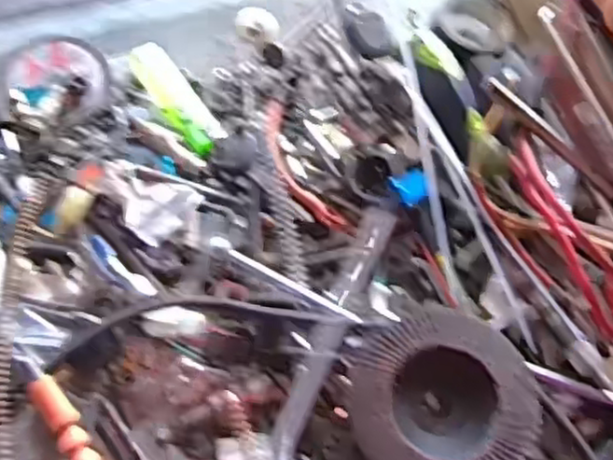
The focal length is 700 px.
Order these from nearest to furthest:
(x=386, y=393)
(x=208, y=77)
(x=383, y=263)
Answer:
1. (x=386, y=393)
2. (x=383, y=263)
3. (x=208, y=77)

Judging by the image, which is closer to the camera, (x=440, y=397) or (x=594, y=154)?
(x=440, y=397)

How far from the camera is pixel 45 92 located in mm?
451

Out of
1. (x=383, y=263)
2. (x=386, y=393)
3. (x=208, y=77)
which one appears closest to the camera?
(x=386, y=393)

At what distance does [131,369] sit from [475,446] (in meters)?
0.19

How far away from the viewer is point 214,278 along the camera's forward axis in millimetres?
416

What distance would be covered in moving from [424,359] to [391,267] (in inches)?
2.73

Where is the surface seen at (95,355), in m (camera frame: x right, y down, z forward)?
(-0.115, 0.069, 0.372)

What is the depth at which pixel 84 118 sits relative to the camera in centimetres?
45.4

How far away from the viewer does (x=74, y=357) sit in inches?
14.48

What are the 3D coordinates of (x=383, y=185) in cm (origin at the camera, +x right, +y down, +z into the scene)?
(4.7, -2.8, 44.6)

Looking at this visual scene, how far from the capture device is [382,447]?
1.196 ft

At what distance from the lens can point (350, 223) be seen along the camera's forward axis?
1.421 ft

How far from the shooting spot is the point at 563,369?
400mm

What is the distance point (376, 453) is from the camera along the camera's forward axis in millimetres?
364

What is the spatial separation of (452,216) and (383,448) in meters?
0.15

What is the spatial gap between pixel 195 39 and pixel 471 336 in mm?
273

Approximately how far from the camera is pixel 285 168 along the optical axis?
17.16 inches

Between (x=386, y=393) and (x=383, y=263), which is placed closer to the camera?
(x=386, y=393)

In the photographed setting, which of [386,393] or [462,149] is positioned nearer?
[386,393]

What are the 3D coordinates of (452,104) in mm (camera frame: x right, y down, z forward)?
(89, -78, 452)

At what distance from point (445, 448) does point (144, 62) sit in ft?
1.00

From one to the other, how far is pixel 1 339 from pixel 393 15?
0.34 metres
